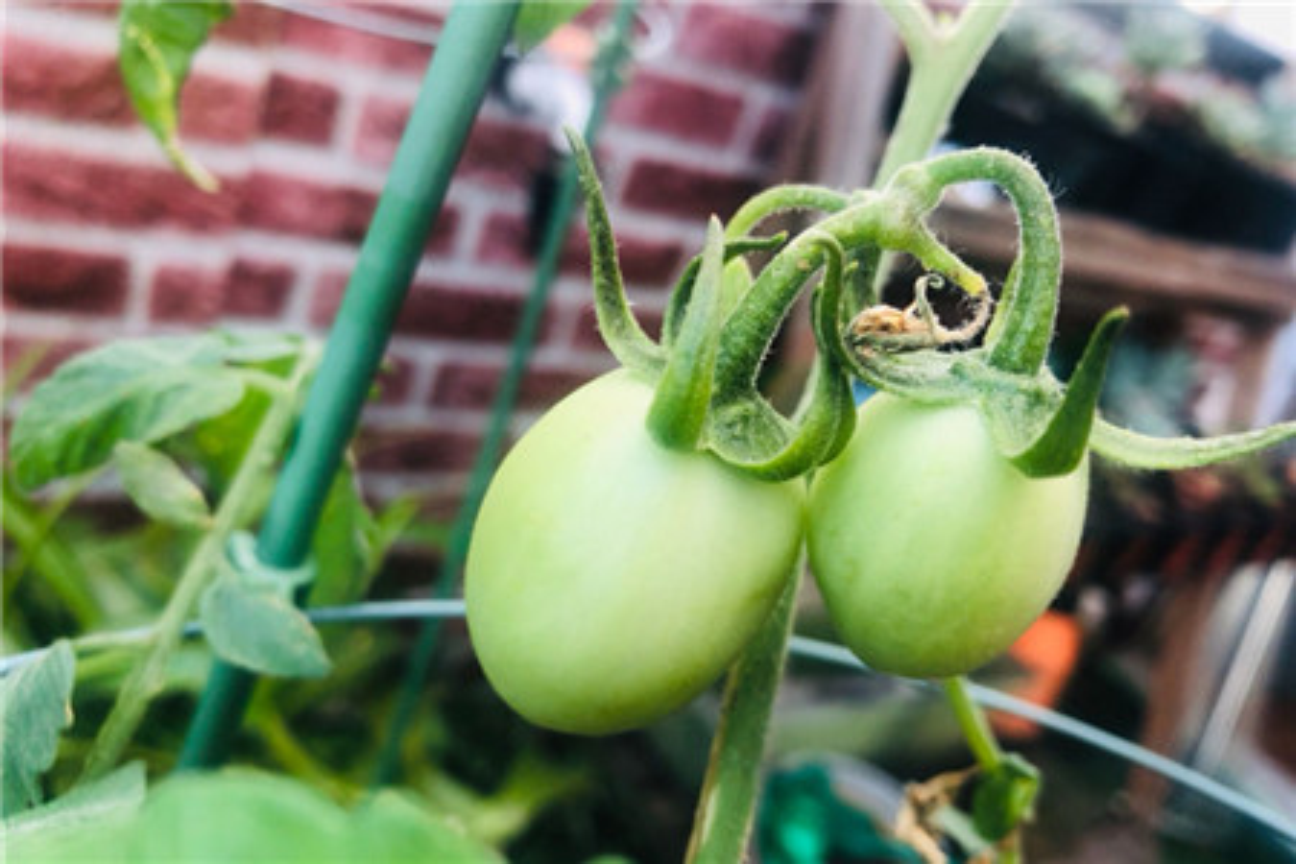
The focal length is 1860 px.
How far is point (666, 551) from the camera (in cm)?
28.3
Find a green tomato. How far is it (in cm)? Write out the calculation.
Position in the image: (620, 565)
Endpoints: (516, 709), (701, 453)
Size in the image = √((701 − 516)² + (709 − 453)²) = 316 px
Actual size ≈ 4.9 cm
Depth = focal length × actual size / size in the image = 1860 × 4.9 / 316 = 28.8 cm
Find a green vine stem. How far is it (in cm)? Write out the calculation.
Position in the image: (194, 574)
Endpoints: (79, 781), (309, 349)
Size in the image = √((309 − 79)² + (781 − 349)²) = 489 px
Actual size ≈ 9.4 cm
Depth = focal length × actual size / size in the image = 1860 × 9.4 / 489 = 35.8 cm
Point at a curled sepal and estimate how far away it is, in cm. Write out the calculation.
Position in the image: (819, 407)
Endpoints: (764, 479), (845, 254)
Size in the image = √((845 − 764)² + (479 − 254)²) = 239 px
Actual size ≈ 3.6 cm
Depth = focal length × actual size / size in the image = 1860 × 3.6 / 239 = 28.0 cm
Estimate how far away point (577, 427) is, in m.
0.290
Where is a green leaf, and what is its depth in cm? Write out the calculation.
Position in the image: (119, 404)
Endpoints: (10, 447), (228, 347)
Size in the image = √((228 − 10)² + (447 − 347)²) = 240 px
Actual size ≈ 4.9 cm
Depth = focal length × actual size / size in the image = 1860 × 4.9 / 240 = 38.0 cm
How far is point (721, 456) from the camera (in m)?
0.286
